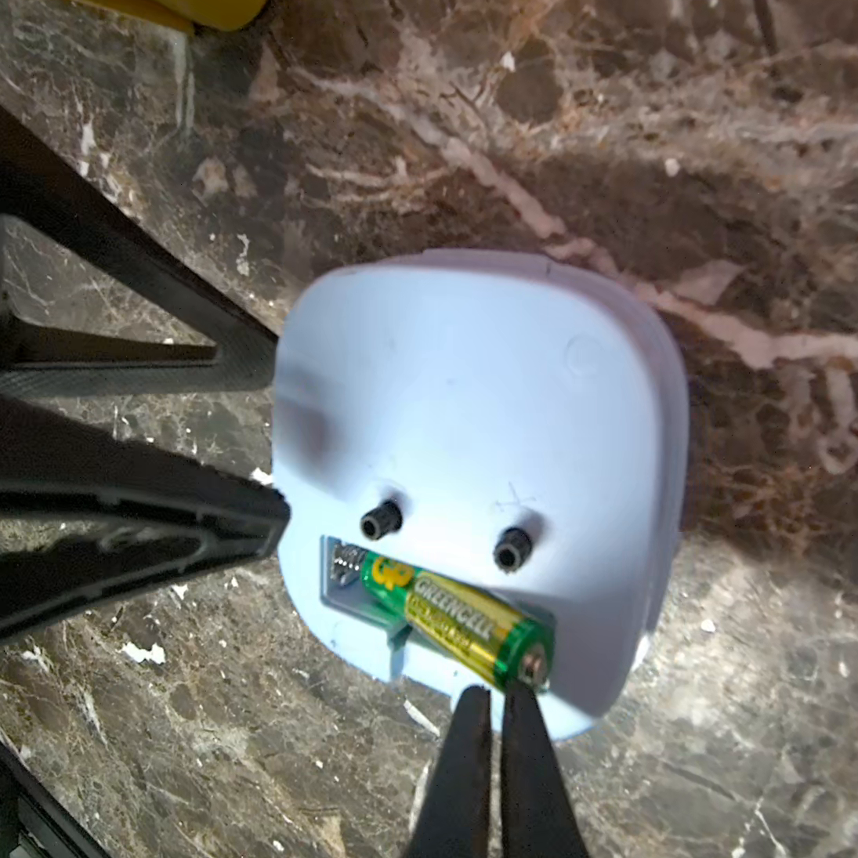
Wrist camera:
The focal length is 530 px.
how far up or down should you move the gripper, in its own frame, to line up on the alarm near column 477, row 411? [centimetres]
Shift 4.8 centimetres up.
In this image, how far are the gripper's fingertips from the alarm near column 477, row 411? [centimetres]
About 5.1 centimetres from the alarm near column 477, row 411.
